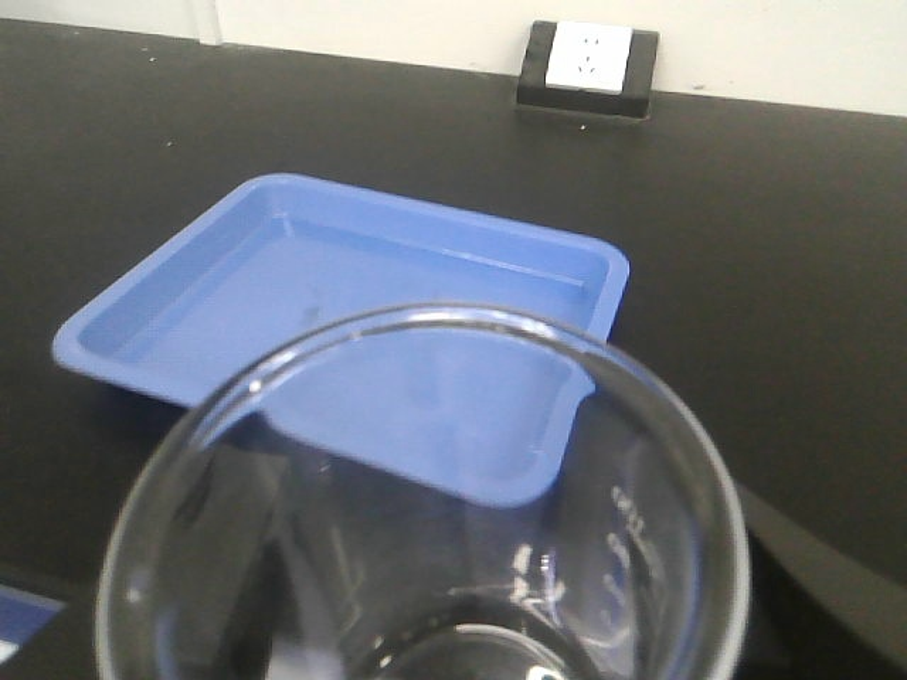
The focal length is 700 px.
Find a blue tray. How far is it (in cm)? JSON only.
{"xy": [298, 254], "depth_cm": 57.5}
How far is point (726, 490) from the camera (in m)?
0.09
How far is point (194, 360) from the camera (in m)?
0.47
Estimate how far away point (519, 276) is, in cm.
55.4
